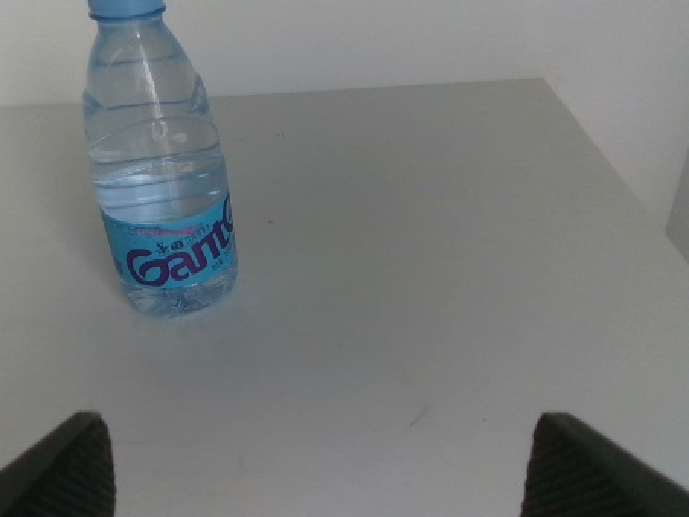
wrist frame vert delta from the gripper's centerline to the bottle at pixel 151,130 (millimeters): up by 26
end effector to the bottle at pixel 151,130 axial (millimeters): 216
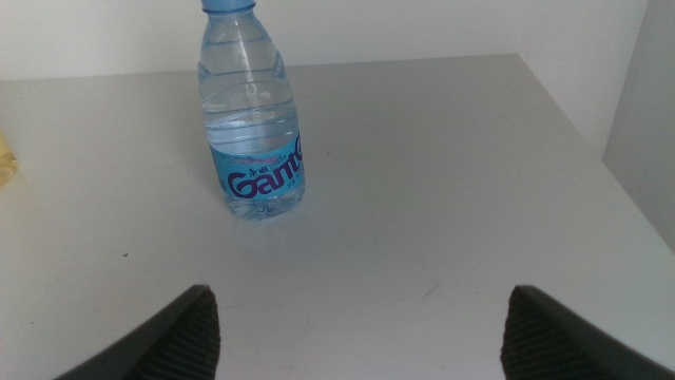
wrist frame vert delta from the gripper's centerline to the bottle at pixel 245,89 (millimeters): up by 27
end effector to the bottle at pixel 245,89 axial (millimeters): 215
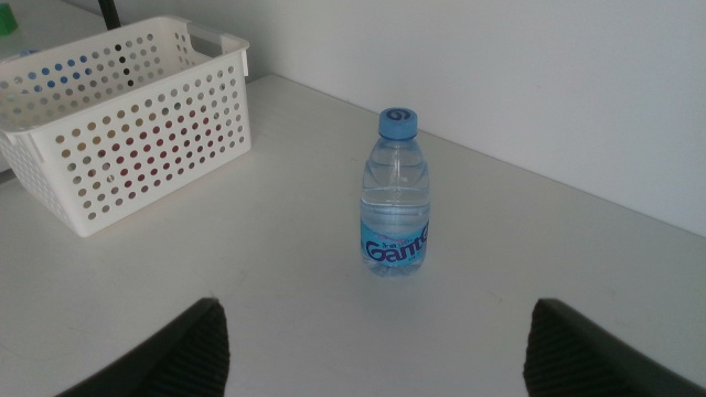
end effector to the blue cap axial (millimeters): 308
